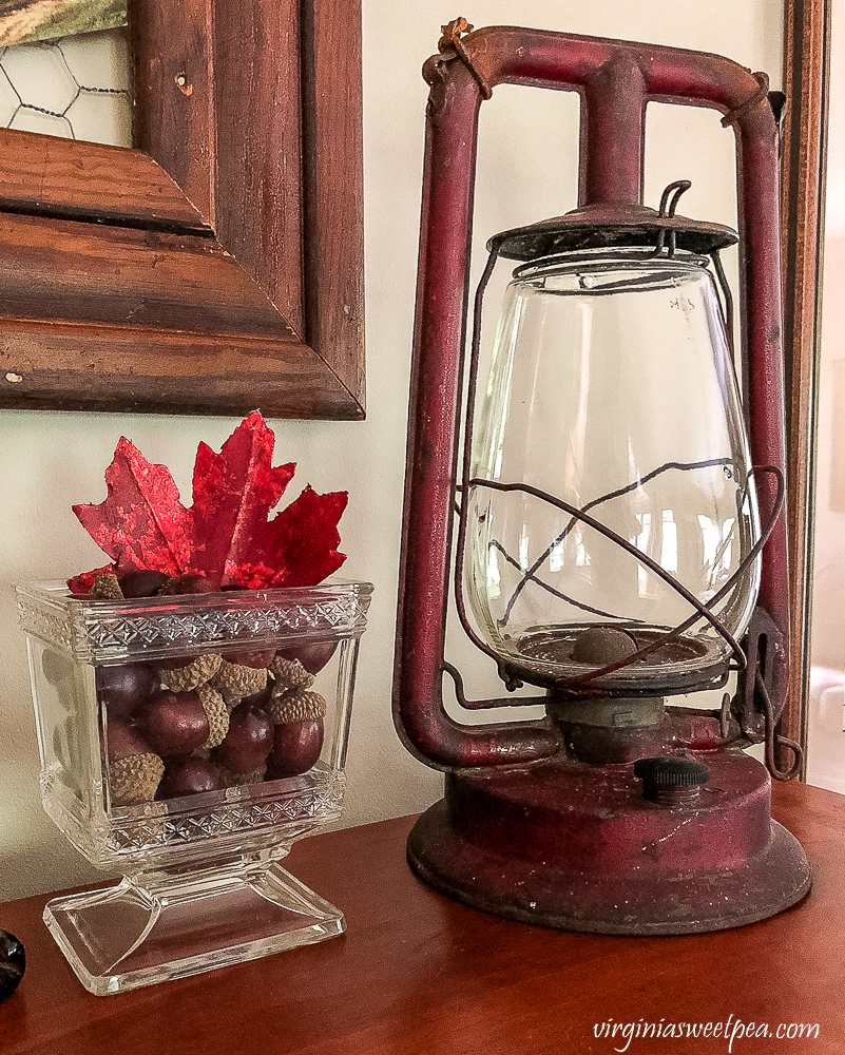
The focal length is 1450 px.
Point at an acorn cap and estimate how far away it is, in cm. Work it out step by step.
Location: (213, 715)
Edge pixels: (209, 685), (216, 746)
Size in the image = √((216 - 209)² + (746 - 685)²) = 61 px
True size ≈ 2.1 cm
Depth = focal length × true size / size in the image = 1450 × 2.1 / 61 = 49.9 cm
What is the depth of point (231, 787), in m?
0.508
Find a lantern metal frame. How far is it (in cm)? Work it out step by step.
Location: (526, 767)
Edge pixels: (577, 39), (609, 932)
Size in the image = √((609 - 577)² + (932 - 39)²) = 894 px
True size ≈ 34.8 cm
Depth = focal length × true size / size in the image = 1450 × 34.8 / 894 = 56.4 cm
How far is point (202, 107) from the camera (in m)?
0.598
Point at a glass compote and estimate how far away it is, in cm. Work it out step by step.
Location: (185, 781)
Edge pixels: (159, 980), (213, 594)
Size in the image = √((213 - 159)² + (980 - 594)²) = 390 px
True size ≈ 13.6 cm
Depth = focal length × true size / size in the image = 1450 × 13.6 / 390 = 50.6 cm
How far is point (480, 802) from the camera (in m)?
0.563
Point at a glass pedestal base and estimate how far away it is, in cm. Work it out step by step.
Location: (186, 923)
Edge pixels: (57, 940), (342, 913)
Size in the image = √((342 - 57)² + (940 - 913)²) = 286 px
True size ≈ 10.3 cm
Depth = focal length × true size / size in the image = 1450 × 10.3 / 286 = 52.2 cm
